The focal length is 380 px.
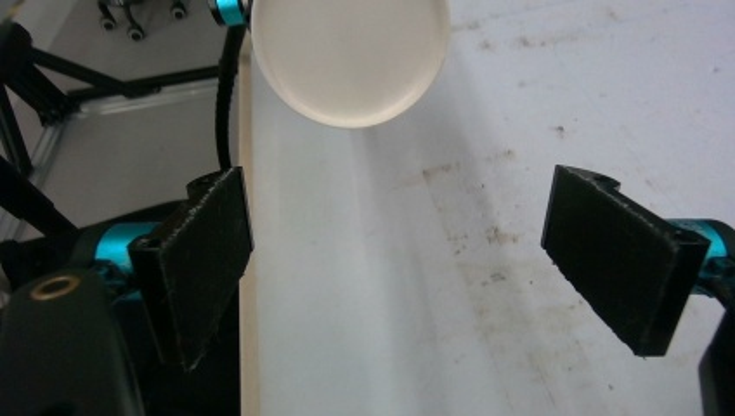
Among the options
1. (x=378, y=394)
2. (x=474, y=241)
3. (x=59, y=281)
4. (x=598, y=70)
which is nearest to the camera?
(x=59, y=281)

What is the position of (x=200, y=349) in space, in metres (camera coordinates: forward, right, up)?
(0.080, -0.035, -0.030)

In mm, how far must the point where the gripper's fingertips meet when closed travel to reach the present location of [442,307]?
145

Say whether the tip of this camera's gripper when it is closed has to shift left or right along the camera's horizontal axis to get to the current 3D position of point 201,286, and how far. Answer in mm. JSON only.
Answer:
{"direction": "left", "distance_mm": 45}

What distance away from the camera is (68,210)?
3.958ft

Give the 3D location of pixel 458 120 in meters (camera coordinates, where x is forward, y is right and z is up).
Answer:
(0.327, 0.080, 0.077)

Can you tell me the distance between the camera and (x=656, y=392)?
200 mm

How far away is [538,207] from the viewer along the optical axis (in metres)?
0.27

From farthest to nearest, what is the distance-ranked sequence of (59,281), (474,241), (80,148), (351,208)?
1. (80,148)
2. (351,208)
3. (474,241)
4. (59,281)

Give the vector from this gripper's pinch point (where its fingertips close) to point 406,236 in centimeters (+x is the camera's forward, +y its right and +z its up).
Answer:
(15.9, 2.0, -1.2)

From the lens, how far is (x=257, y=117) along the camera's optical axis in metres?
0.36

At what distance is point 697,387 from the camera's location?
19.9 cm

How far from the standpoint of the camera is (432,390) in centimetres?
21.5

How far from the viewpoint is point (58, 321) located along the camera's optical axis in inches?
2.25

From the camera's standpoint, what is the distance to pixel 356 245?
0.896 ft

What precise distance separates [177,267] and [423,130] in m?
0.28

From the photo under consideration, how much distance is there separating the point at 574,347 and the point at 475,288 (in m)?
0.06

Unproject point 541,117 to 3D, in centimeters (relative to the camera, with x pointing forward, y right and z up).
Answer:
(31.7, 14.8, 7.8)

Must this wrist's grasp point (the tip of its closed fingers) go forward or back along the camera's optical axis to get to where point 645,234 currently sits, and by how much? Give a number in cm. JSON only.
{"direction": "back", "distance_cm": 3.9}

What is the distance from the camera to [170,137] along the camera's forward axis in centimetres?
132.8

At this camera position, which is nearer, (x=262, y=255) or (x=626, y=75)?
(x=262, y=255)

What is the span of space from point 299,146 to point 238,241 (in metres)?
0.24

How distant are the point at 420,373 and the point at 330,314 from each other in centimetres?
6.7

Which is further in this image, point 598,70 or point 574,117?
point 598,70

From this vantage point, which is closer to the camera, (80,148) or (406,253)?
(406,253)

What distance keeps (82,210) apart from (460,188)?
1342mm

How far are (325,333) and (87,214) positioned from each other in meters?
1.28
